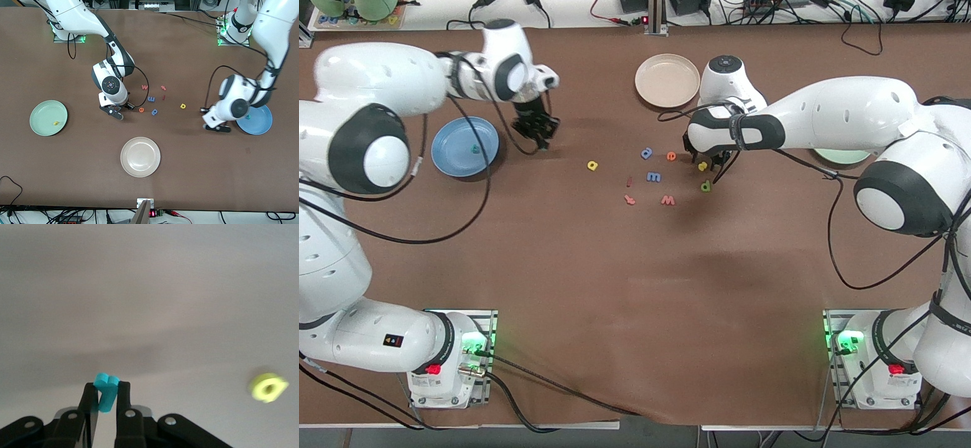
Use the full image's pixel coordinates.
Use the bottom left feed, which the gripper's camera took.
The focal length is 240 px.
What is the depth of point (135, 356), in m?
0.193
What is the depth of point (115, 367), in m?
0.196
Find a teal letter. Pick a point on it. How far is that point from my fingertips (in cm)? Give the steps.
Where the fingertips would meet: pixel (107, 396), depth ≈ 16.4 cm
Teal letter: pixel (105, 390), depth ≈ 15.5 cm
Forward = object depth − fingertip depth = 15.5 − 16.4 = -0.9 cm
Right of the fingertips ≈ -0.1 cm
Down from the fingertips ≈ -0.7 cm
Distance = √(forward² + right² + down²) = √((-0.9)² + (-0.1)² + (-0.7)²) = 1.1 cm
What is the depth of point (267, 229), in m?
0.163
